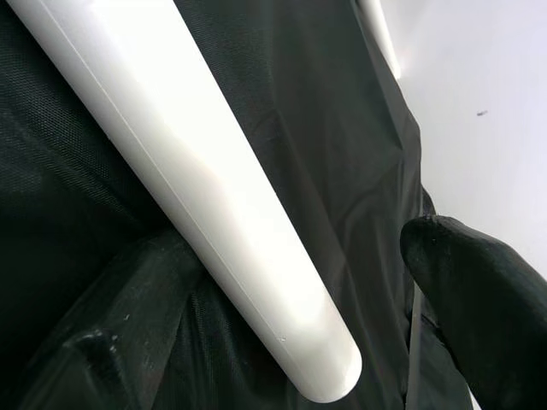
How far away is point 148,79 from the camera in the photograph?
7.0 cm

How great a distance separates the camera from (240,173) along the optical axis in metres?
0.085

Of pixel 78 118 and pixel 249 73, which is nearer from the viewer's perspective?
pixel 78 118

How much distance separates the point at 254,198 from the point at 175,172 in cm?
2.1

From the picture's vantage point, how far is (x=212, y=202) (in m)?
0.081

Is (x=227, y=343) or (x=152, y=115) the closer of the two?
(x=152, y=115)

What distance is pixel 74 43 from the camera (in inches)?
2.58

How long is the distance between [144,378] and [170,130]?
4.9 cm

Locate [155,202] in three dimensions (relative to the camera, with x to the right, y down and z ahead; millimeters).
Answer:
(-31, 0, 90)

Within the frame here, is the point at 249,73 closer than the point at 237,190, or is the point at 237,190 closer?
the point at 237,190

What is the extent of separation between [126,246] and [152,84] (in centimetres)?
4.1

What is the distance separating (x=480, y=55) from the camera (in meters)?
0.506

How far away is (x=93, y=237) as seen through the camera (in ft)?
0.271

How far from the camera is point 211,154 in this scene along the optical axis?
78 millimetres

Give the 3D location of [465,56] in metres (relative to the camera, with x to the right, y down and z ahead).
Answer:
(0.286, -0.214, 0.514)

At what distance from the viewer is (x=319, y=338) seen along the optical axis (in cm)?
10.6

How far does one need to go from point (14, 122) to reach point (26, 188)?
13 mm

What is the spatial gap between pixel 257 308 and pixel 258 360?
0.027 meters

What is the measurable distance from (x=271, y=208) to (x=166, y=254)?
3.0 cm

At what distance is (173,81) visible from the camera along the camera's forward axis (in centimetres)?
7.2

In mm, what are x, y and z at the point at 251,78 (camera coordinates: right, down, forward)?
(-8, -42, 119)
